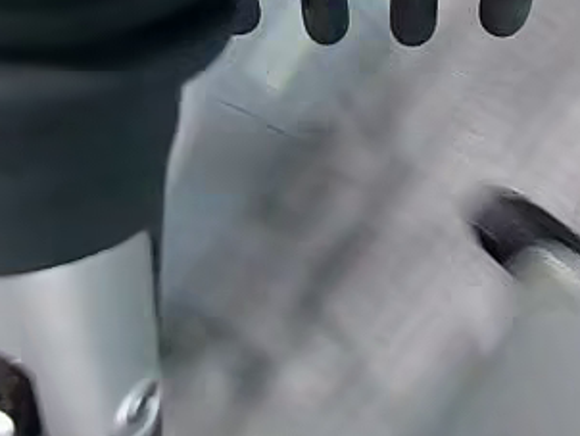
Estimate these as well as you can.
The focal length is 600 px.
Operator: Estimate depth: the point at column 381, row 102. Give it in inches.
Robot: 23.3 in
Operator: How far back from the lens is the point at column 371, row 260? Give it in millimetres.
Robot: 579 mm
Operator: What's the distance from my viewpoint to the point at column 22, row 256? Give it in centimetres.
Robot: 6.6 cm
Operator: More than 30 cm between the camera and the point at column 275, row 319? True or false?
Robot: True
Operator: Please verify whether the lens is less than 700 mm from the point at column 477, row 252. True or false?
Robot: True
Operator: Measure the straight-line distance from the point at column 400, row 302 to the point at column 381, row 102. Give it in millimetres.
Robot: 198 mm
